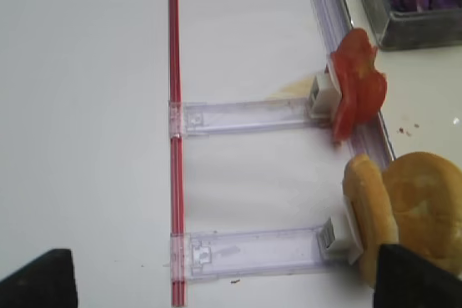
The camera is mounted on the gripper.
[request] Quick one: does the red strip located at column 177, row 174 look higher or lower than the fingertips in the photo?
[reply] higher
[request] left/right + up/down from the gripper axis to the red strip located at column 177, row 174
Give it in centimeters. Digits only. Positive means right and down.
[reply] (-4.1, 5.9)
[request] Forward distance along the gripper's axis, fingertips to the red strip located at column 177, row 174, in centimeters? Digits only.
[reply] 24.3
